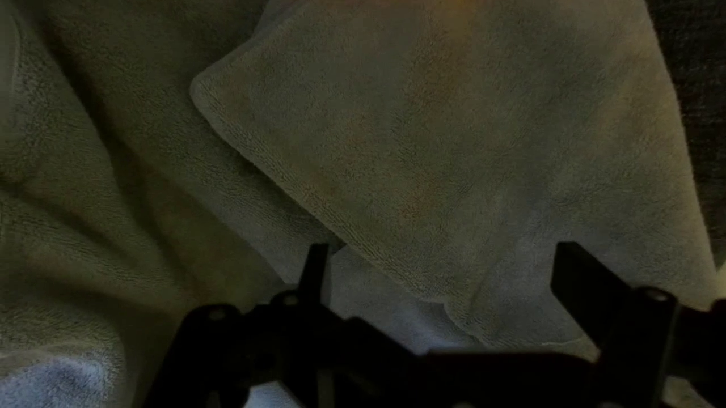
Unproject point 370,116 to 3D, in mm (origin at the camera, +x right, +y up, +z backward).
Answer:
(3, 66, -304)

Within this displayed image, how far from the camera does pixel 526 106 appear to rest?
0.994 ft

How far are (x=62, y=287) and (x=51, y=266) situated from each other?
18 millimetres

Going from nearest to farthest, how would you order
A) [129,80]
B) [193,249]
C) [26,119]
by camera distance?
[26,119], [129,80], [193,249]

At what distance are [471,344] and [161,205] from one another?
0.873 ft

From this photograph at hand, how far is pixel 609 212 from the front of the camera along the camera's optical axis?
280 millimetres

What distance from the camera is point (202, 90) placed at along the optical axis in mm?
280

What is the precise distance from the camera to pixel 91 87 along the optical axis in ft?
0.874

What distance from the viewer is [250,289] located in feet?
1.198

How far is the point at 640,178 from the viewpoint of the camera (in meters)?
0.273

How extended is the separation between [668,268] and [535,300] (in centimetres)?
8.3

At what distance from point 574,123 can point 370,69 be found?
14.8 centimetres

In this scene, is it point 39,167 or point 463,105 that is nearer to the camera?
point 39,167

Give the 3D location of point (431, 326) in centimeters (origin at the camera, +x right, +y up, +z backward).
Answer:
(5.1, -9.4, -32.6)

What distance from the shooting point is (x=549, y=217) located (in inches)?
11.65

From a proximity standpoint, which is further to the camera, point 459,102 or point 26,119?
point 459,102

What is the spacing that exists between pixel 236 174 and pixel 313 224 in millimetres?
68

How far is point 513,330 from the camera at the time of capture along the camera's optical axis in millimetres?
299

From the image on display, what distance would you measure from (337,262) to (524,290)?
14.0 centimetres

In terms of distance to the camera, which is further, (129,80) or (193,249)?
(193,249)

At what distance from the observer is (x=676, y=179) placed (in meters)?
0.265

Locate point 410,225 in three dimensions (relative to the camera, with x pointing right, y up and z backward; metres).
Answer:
(0.033, -0.014, -0.308)

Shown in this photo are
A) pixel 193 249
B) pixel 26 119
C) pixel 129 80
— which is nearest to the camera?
pixel 26 119
